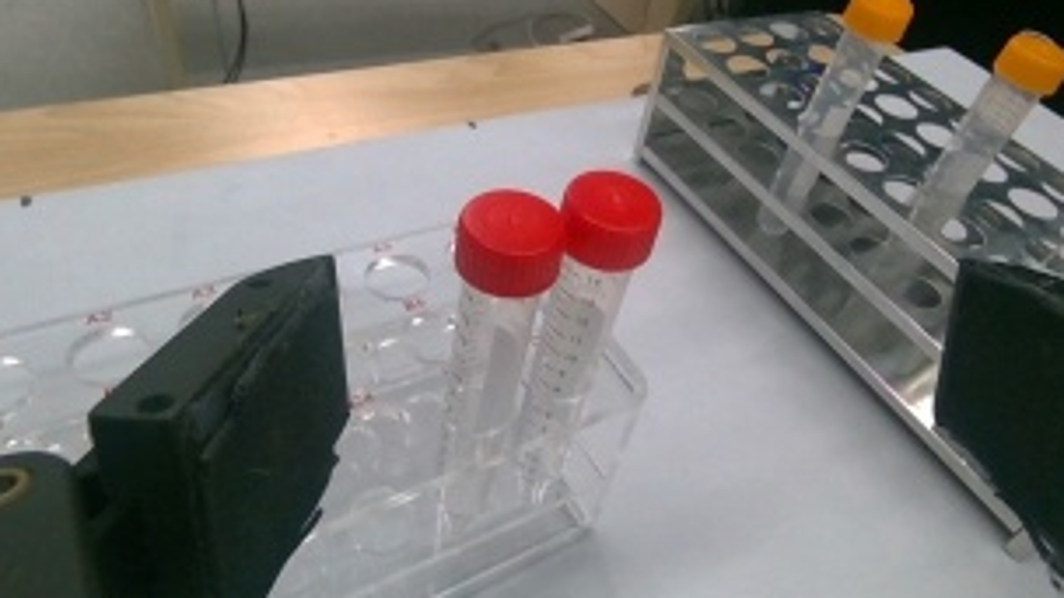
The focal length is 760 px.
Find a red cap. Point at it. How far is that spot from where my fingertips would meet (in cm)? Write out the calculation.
Where the fingertips would meet: at (630, 300), depth: about 11.2 cm
Red cap: at (509, 232), depth: about 14.2 cm
Forward = object depth - fingertip depth = 14.2 - 11.2 = 3.0 cm
Right of the fingertips: about -2.0 cm
Down from the fingertips: about -1.2 cm
Distance = sqrt(forward^2 + right^2 + down^2) = sqrt(3.0^2 + (-2.0)^2 + (-1.2)^2) = 3.8 cm
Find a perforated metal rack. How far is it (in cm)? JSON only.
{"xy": [855, 267], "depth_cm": 28.8}
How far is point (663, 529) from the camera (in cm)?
24.6
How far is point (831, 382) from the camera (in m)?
0.30
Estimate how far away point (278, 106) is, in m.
0.42
